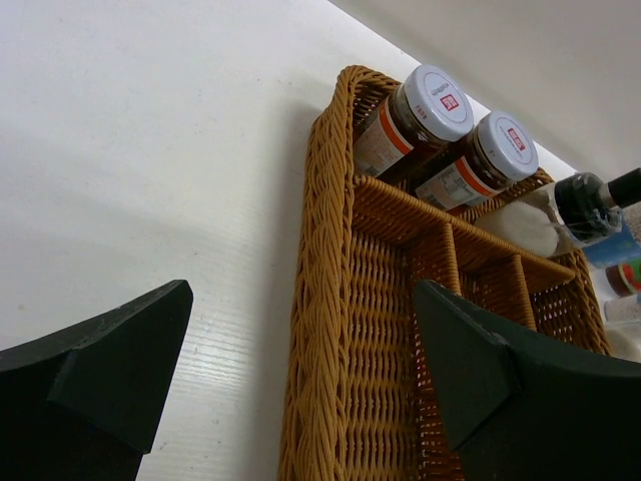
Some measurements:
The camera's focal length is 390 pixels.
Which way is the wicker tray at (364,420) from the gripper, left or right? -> right
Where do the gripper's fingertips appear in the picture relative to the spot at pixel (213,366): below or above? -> above
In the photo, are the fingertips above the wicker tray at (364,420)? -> yes
